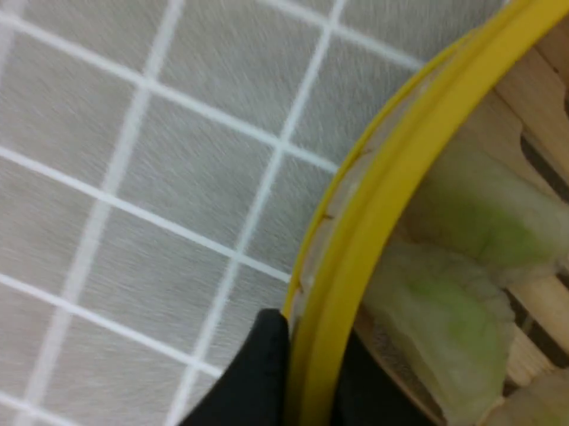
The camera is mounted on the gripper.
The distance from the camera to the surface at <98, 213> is 7 inches.
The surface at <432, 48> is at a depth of 6 inches.
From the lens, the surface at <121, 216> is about 7 inches away.
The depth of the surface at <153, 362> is 7 inches.
